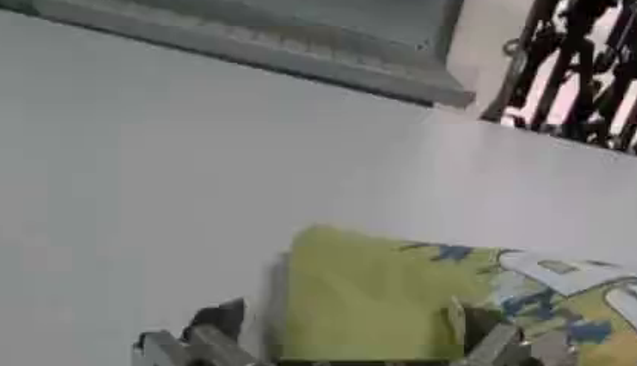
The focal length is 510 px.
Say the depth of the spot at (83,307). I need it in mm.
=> 204mm
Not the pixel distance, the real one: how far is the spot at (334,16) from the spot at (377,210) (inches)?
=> 43.6in
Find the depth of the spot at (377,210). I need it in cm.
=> 34.4cm
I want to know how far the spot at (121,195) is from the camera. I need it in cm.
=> 28.6cm
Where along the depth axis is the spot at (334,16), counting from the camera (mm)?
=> 1351mm
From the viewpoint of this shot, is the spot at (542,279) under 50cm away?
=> Yes
